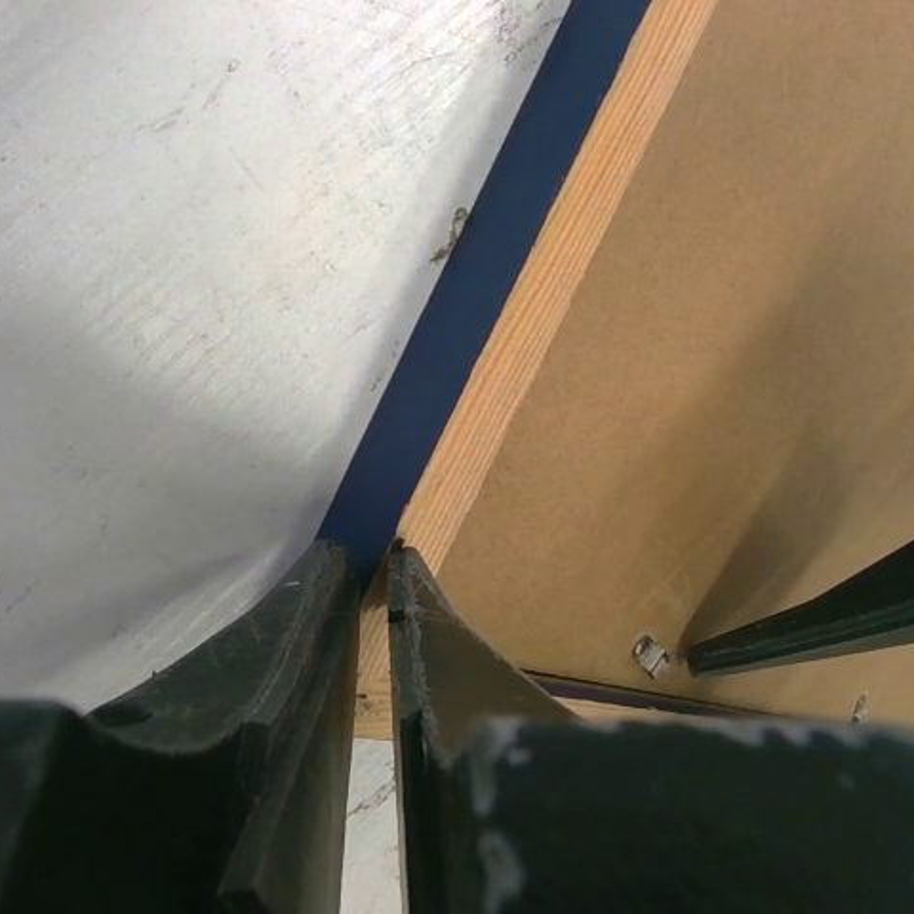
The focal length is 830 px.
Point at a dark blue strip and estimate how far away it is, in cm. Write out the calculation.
Location: (576, 75)
Opposite edges: (447, 262), (509, 292)
Size in pixels = sqrt((509 - 447)**2 + (292 - 262)**2) = 69 px
Actual size ~ 1.3 cm
Depth = focal length * actual size / size in pixels = 830 * 1.3 / 69 = 15.6 cm
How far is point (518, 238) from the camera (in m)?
0.157
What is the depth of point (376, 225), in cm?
14.4
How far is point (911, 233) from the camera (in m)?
0.243
